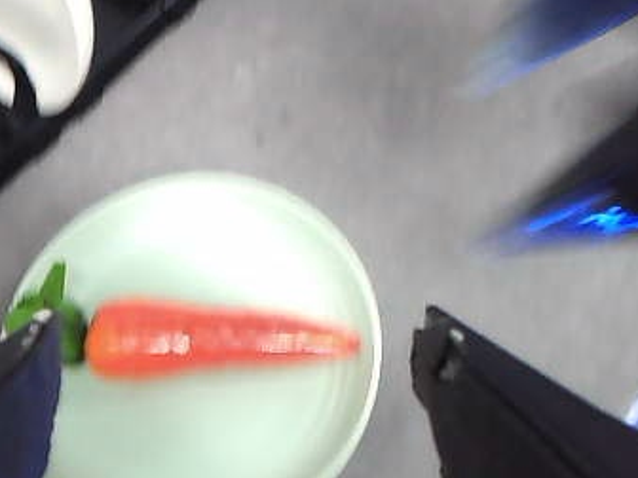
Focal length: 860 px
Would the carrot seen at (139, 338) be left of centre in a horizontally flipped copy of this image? no
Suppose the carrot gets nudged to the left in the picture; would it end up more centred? no
